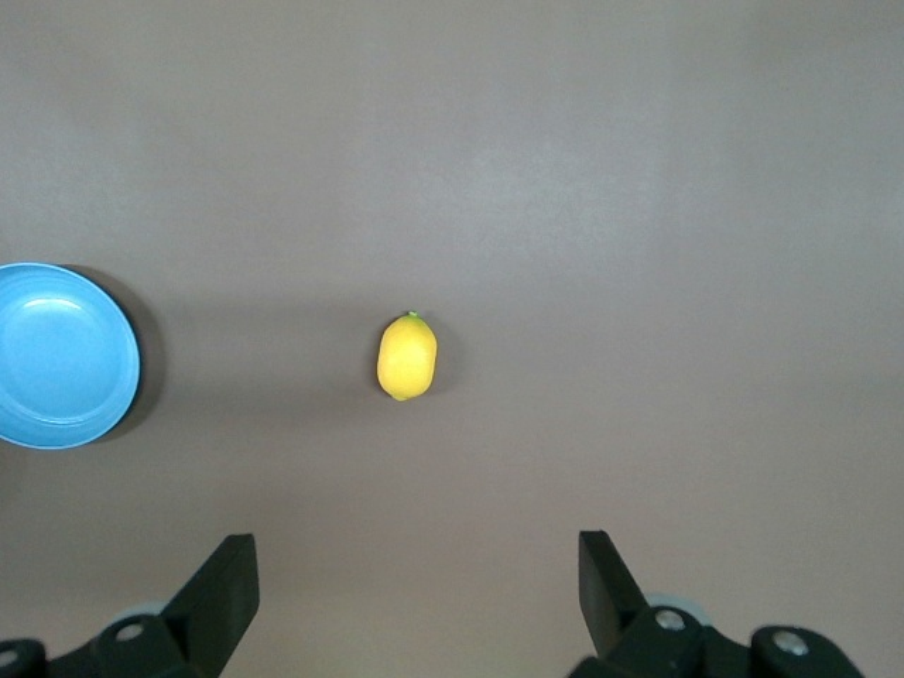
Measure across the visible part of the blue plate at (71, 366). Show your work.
True span ~ 18.9 cm
Endpoints: (69, 270), (69, 447)
Span in pixels = 447 - 270 = 177 px
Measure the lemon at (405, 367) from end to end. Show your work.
True span ~ 9.4 cm
Endpoints: (401, 400), (412, 311)
Span in pixels = sqrt((412 - 401)**2 + (400 - 311)**2) = 90 px
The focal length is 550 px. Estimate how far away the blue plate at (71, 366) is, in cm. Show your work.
Distance from the camera = focal length * true span / span in pixels = 550 * 18.9 / 177 = 58.7 cm
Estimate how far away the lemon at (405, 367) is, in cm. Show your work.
Distance from the camera = focal length * true span / span in pixels = 550 * 9.4 / 90 = 57.4 cm
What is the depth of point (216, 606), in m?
0.124
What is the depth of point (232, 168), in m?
0.563
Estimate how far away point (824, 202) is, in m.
0.586
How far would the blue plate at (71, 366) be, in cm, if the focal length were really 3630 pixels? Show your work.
Distance from the camera = focal length * true span / span in pixels = 3630 * 18.9 / 177 = 387.6 cm
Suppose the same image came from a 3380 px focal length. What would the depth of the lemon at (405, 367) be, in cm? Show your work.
Distance from the camera = focal length * true span / span in pixels = 3380 * 9.4 / 90 = 353.0 cm
